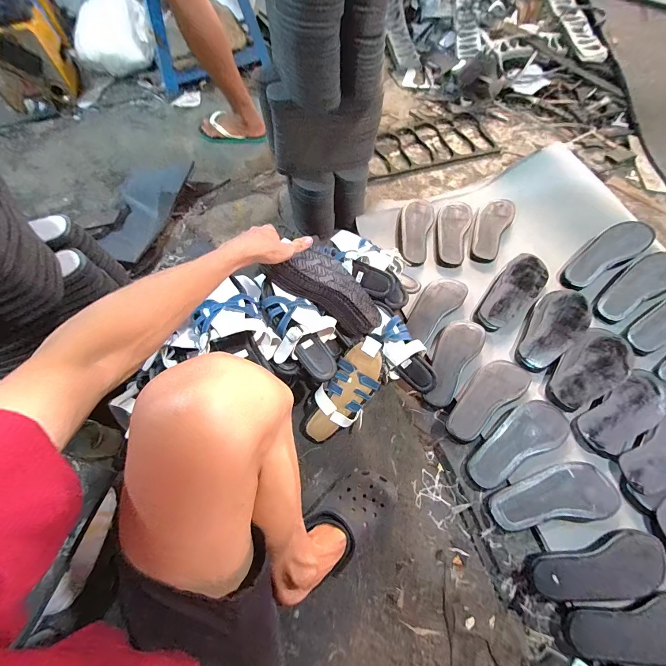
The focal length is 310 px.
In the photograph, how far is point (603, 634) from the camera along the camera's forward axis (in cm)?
50.9

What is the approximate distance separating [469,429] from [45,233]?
83.9cm

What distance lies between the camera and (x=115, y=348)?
12.49 inches

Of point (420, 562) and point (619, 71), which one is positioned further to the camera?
point (619, 71)

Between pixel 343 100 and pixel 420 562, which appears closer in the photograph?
pixel 420 562

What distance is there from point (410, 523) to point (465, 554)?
4.01 inches

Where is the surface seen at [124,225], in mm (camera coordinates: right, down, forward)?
(-614, -315, 925)

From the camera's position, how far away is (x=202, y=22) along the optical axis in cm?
82.1

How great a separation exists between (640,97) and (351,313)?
4.763ft

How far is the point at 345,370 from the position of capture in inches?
24.84

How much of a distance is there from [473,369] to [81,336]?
0.692 m

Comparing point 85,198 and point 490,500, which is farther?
point 85,198

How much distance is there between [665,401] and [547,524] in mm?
406

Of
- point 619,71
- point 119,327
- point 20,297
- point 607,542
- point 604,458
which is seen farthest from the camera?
point 619,71

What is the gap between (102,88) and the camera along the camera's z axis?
1227 millimetres

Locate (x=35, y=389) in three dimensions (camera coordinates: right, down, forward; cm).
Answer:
(-22.4, 4.3, 23.7)

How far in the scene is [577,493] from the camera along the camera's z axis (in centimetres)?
56.5

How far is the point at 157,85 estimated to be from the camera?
4.015 feet

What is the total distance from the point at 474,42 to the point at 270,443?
5.568ft

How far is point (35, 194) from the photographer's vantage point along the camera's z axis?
3.434ft

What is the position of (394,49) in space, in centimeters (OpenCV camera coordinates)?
(26.2, -121.3, 134.5)

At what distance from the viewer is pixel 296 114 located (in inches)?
25.57

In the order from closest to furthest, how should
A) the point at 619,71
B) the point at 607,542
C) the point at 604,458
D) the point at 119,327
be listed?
the point at 119,327, the point at 607,542, the point at 604,458, the point at 619,71
